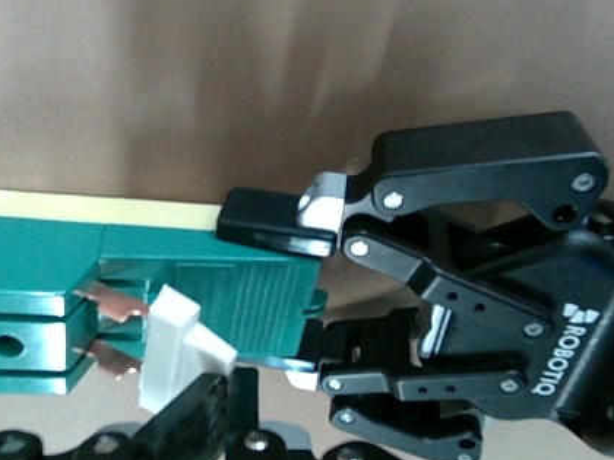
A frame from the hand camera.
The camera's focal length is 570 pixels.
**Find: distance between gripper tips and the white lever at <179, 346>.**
Close to 1.0 in.

